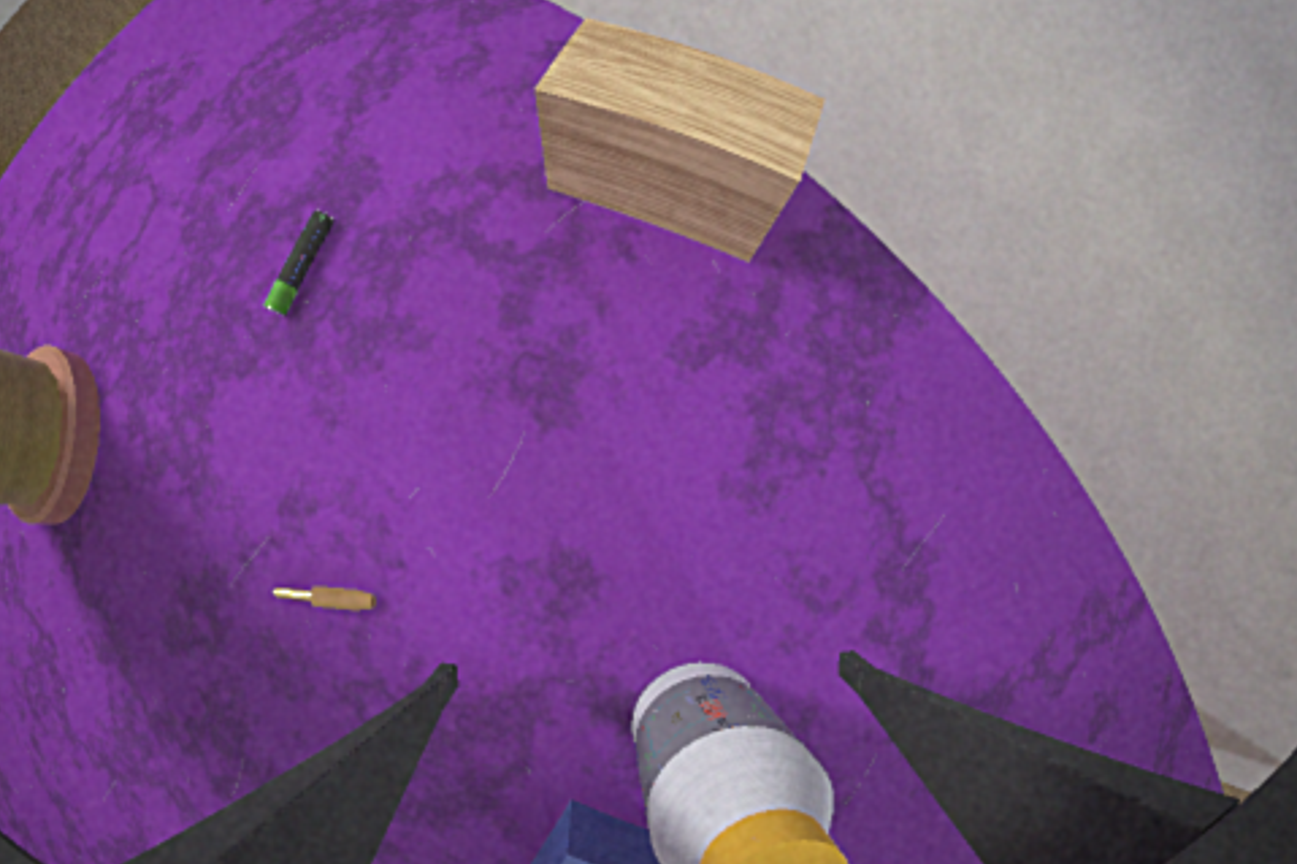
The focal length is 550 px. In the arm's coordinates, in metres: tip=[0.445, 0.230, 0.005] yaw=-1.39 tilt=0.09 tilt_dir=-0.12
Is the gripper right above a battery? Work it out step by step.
Battery: at (299, 264)
Going straight down, the gripper lands at: (639, 638)
Offset right in the image ≈ -0.131 m
Offset up in the image ≈ 0.140 m
Image right, in the arm's axes = (cos(yaw), sin(yaw)) = (cos(-1.39), sin(-1.39)) = (0.180, -0.984)
Image up, in the arm's axes = (-sin(yaw), cos(yaw)) = (0.984, 0.180)
Move = offset right * image right + offset up * image up = -0.131 * (0.180, -0.984) + 0.140 * (0.984, 0.180) = (0.114, 0.154) m
New position = tip + move = (0.445, 0.230) + (0.114, 0.154) = (0.559, 0.384) m
Length of the move = sqrt(0.114^2 + 0.154^2) = 0.192 m
Lined up (within 0.02 m)? 0.192 >= 0.02, so no
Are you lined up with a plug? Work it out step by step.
Plug: at (331, 597)
Going straight down, the gripper lands at: (639, 638)
Offset right in the image ≈ -0.110 m
Offset up in the image ≈ 0.014 m
Image right, in the arm's axes = (cos(yaw), sin(yaw)) = (cos(-1.39), sin(-1.39)) = (0.180, -0.984)
Image up, in the arm's axes = (-sin(yaw), cos(yaw)) = (0.984, 0.180)
Move = offset right * image right + offset up * image up = -0.110 * (0.180, -0.984) + 0.014 * (0.984, 0.180) = (-0.006, 0.111) m
New position = tip + move = (0.445, 0.230) + (-0.006, 0.111) = (0.439, 0.341) m
Length of the move = sqrt((-0.006)^2 + 0.111^2) = 0.111 m
Lined up (within 0.02 m)? 0.111 >= 0.02, so no
